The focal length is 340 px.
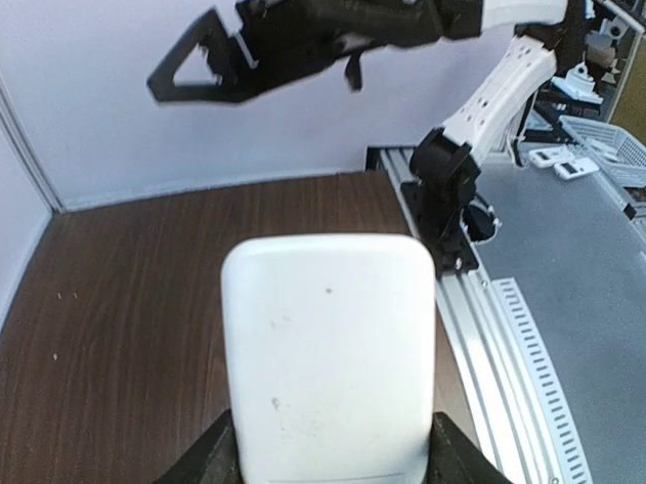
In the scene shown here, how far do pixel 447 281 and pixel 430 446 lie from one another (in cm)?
39.1

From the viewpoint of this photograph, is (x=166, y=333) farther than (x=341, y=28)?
Yes

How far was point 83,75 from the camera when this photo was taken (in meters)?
0.460

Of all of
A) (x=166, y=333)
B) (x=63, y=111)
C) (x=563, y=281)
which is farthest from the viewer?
(x=63, y=111)

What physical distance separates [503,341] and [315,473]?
384 millimetres

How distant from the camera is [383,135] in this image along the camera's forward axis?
62.9 centimetres

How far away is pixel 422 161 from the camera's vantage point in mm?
423

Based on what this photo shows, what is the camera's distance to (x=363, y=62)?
0.523 m

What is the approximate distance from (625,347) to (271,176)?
0.678 m

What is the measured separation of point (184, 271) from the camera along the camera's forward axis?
1.547 ft

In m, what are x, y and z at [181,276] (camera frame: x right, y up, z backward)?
(-0.204, -0.049, -0.467)

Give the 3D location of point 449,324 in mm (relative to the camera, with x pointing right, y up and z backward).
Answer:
(159, -103, -402)

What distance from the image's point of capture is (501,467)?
278mm

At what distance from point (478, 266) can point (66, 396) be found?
0.596 m

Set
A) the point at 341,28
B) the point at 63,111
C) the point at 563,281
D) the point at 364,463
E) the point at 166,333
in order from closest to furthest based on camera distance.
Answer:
the point at 364,463
the point at 341,28
the point at 166,333
the point at 563,281
the point at 63,111

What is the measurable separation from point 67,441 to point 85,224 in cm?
40.3

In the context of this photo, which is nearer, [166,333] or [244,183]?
[166,333]

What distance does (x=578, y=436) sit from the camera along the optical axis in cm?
28.2

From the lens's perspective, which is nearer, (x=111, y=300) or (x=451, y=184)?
(x=451, y=184)

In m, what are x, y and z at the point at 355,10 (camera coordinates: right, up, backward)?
(0.012, 0.085, -0.107)

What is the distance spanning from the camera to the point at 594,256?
460 millimetres

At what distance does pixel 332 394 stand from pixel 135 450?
36.7cm

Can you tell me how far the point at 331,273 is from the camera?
79mm
